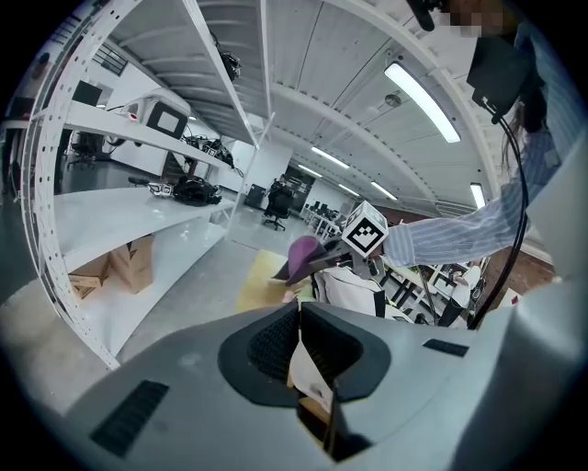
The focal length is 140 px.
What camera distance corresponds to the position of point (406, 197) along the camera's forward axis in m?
3.949

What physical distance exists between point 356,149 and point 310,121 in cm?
141.3

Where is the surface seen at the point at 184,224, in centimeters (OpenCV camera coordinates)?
(-144.8, -14.0, 149.9)

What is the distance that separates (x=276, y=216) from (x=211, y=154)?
2.919 metres

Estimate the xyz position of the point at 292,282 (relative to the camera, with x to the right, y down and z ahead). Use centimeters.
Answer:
(-1.2, 13.3, 37.2)

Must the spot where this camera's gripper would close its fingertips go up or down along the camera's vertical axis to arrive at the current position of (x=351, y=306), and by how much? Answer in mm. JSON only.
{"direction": "down", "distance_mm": 93}

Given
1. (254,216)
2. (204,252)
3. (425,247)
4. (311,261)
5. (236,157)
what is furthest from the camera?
(236,157)

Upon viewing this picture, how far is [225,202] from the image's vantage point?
1.534 metres

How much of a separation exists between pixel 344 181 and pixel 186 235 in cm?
559.8

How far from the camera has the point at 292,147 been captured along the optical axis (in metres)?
4.953

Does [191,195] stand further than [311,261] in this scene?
Yes

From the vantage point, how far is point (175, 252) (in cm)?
101.7

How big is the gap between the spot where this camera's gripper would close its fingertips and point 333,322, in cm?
4.1

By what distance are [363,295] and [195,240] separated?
164.3 centimetres

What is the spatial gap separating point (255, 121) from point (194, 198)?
150.69 inches

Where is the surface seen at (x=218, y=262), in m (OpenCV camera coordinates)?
(-0.920, 0.324, 1.483)

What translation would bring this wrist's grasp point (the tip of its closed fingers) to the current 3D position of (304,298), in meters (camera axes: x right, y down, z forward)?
(0.008, 0.081, 0.168)

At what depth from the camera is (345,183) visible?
17.568 feet

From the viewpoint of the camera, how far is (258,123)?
133.99 inches

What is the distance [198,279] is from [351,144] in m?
4.117

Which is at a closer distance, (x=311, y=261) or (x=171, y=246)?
(x=311, y=261)

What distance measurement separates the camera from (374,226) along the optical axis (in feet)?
0.764

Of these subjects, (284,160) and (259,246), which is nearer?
(259,246)

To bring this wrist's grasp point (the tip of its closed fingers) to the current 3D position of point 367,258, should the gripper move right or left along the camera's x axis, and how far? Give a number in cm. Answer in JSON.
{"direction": "right", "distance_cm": 13.2}

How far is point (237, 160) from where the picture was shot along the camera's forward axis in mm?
4813

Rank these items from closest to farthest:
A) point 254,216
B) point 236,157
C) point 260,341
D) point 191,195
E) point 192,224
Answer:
point 260,341 < point 191,195 < point 192,224 < point 254,216 < point 236,157

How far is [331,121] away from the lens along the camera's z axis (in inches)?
100.07
